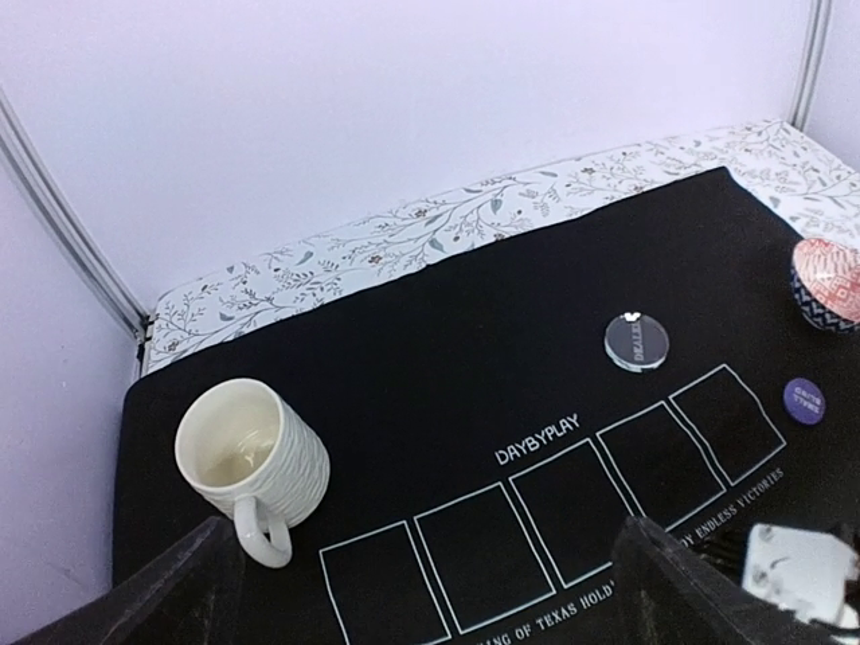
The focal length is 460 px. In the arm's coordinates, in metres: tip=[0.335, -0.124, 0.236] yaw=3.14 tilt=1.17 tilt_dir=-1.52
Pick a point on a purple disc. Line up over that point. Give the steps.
Purple disc: pixel (804, 402)
Where the gripper would land: (471, 615)
Error right in the image ≈ 0.311 m
Error up in the image ≈ 0.123 m
Image right, in the arm's axes = (cos(yaw), sin(yaw)) = (cos(3.14), sin(3.14)) = (-1.000, 0.002)
Image up, in the arm's axes = (-sin(yaw), cos(yaw)) = (-0.002, -1.000)
Move = error right × image right + error up × image up = 0.311 × (-1.000, 0.002) + 0.123 × (-0.002, -1.000) = (-0.311, -0.122) m
Goal = tip + move = (0.335, -0.124) + (-0.311, -0.122) = (0.024, -0.246) m
Distance to move = √((-0.311)² + (-0.122)²) = 0.334 m
Lined up already (within 0.02 m)? 0.334 ≥ 0.02, so no
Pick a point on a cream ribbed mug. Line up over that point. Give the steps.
Cream ribbed mug: pixel (246, 484)
Where the gripper would land: (471, 615)
Error right in the image ≈ -0.137 m
Error up in the image ≈ 0.073 m
Image right, in the arm's axes = (cos(yaw), sin(yaw)) = (cos(3.14), sin(3.14)) = (-1.000, 0.002)
Image up, in the arm's axes = (-sin(yaw), cos(yaw)) = (-0.002, -1.000)
Move = error right × image right + error up × image up = -0.137 × (-1.000, 0.002) + 0.073 × (-0.002, -1.000) = (0.137, -0.073) m
Goal = tip + move = (0.335, -0.124) + (0.137, -0.073) = (0.472, -0.197) m
Distance to move = √(0.137² + (-0.073)²) = 0.155 m
Lined up already (within 0.02 m)? 0.155 ≥ 0.02, so no
